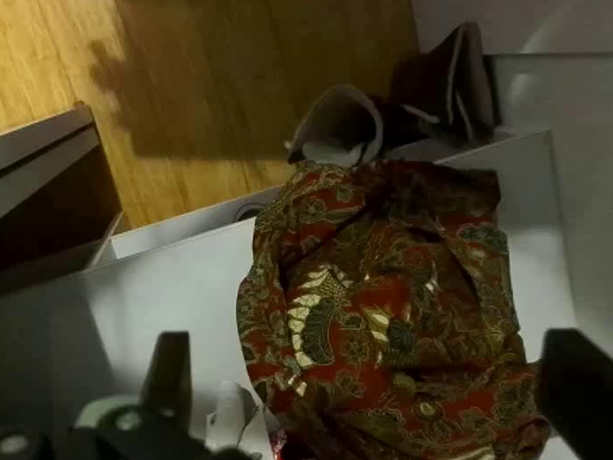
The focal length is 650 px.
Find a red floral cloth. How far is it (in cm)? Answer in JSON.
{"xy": [397, 350], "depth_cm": 75.4}
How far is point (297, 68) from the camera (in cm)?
110.0
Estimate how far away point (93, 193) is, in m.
1.15
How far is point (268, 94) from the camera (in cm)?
111.5
